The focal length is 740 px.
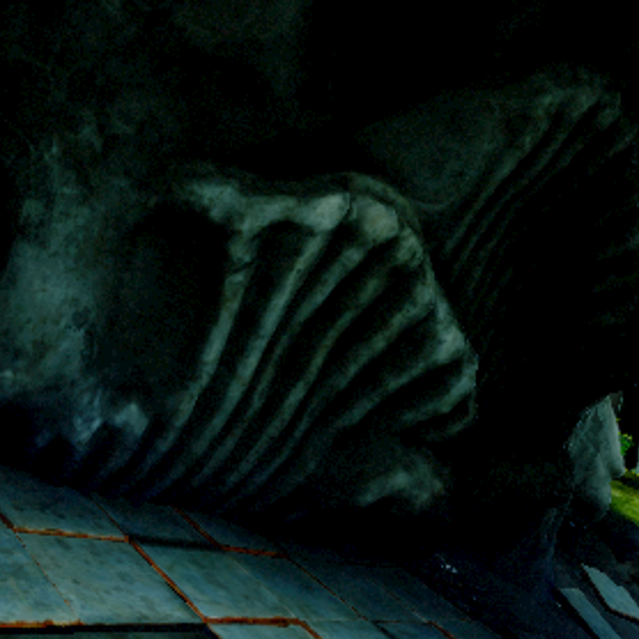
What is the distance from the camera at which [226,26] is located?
4.75m

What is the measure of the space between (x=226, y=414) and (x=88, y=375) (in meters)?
0.95

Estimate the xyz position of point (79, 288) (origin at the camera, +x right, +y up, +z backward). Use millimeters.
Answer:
(-1415, 174, -4163)

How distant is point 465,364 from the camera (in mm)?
5008

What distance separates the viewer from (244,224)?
4.30m

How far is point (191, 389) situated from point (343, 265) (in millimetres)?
1200

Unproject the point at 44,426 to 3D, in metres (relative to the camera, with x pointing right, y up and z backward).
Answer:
(-1.60, -0.62, -4.06)

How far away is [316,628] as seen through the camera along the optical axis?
426 cm

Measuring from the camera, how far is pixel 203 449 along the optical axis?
4698 millimetres

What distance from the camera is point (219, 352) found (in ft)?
14.8

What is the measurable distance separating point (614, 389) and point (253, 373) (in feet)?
11.3

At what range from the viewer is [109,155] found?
14.4 ft

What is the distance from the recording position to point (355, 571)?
5.86 m

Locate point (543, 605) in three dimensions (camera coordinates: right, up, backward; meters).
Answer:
(2.47, -3.25, -8.44)

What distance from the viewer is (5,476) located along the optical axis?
4134mm

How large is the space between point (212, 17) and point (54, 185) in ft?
5.02

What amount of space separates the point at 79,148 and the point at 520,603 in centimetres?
655
